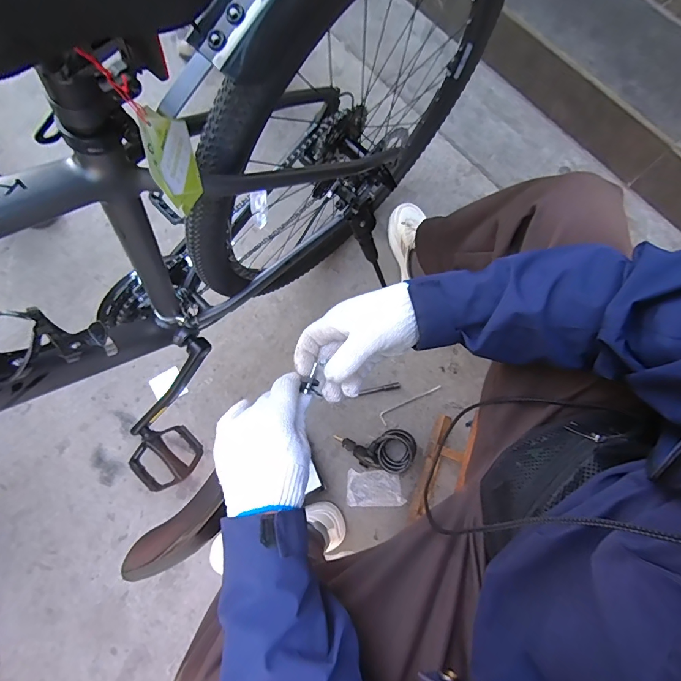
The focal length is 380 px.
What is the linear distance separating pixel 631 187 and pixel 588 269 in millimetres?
843

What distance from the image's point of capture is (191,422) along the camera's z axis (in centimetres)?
88.3

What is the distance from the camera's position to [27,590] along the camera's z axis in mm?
817

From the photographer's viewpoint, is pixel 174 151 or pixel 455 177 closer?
pixel 174 151

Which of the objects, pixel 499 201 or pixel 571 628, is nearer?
pixel 571 628

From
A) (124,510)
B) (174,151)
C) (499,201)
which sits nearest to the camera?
(174,151)

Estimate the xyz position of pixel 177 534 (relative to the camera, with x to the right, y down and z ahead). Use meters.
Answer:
(-0.224, 0.266, 0.518)

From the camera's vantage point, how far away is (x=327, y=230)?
2.081ft

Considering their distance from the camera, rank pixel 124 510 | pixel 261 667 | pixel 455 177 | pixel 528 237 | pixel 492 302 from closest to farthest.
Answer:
1. pixel 261 667
2. pixel 492 302
3. pixel 528 237
4. pixel 124 510
5. pixel 455 177

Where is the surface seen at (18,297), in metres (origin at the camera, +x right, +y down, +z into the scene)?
(-0.822, -0.110, 0.964)

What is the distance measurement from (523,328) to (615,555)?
205 mm

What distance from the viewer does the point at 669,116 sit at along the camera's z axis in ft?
2.806

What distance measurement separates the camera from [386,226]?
0.963 m

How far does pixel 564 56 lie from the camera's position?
92.4 centimetres

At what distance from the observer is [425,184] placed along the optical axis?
101.1 centimetres

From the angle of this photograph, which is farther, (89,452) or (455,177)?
(455,177)

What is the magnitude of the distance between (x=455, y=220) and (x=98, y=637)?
1105mm

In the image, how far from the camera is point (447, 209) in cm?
98.0

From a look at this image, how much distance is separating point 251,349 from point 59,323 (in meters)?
0.497

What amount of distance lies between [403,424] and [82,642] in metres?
0.825

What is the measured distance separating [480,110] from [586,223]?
0.827 m

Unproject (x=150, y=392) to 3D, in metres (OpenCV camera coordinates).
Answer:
(-0.456, 0.125, 0.904)

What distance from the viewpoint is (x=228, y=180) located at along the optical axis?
0.411 meters
